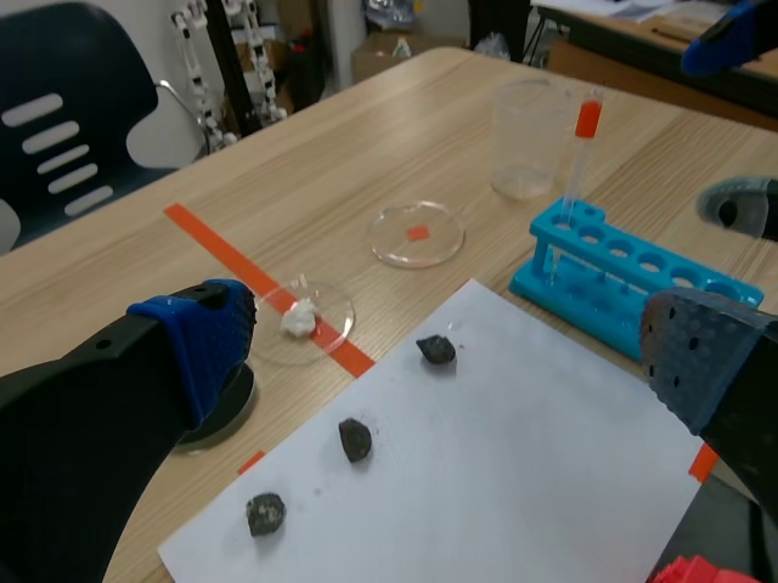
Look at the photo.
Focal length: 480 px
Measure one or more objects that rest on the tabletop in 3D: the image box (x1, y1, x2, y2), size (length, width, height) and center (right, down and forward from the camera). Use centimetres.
1. blue test tube rack: [509, 199, 763, 360], [14.8, 7.0, 7.3], [17.2, -0.7, 34.7] cm

